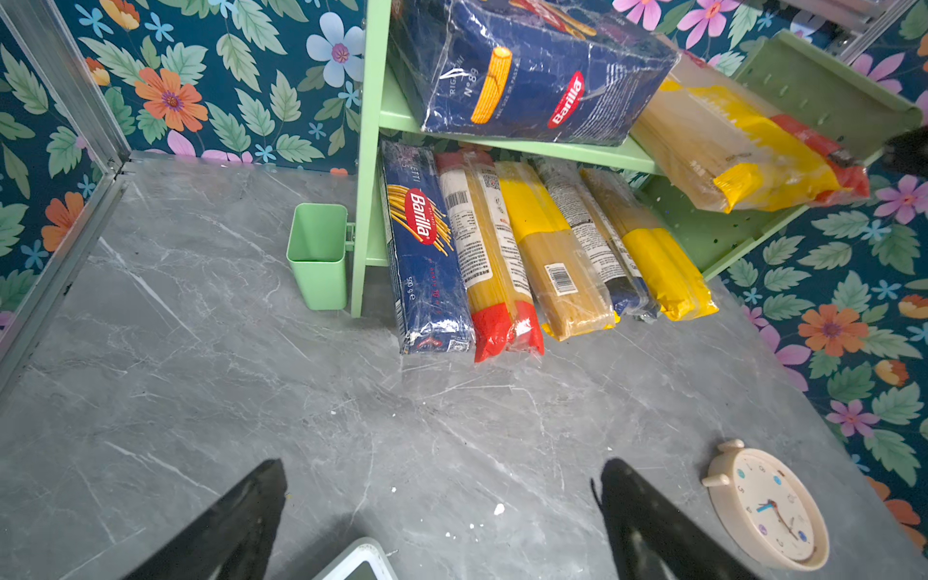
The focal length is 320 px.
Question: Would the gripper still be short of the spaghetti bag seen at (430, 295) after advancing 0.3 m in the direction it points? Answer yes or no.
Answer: no

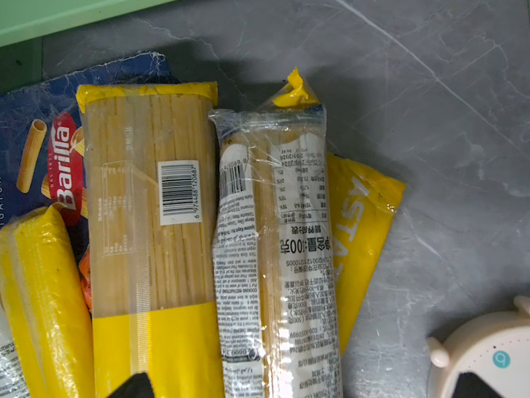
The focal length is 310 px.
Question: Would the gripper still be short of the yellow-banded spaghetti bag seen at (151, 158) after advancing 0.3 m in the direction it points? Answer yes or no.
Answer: no

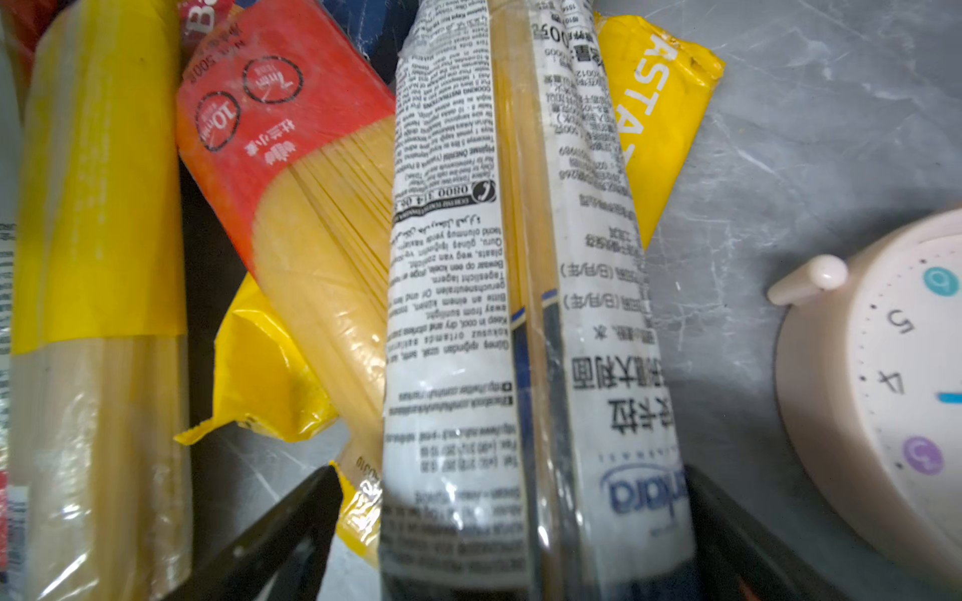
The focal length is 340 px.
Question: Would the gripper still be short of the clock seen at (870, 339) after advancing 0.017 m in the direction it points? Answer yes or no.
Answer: yes

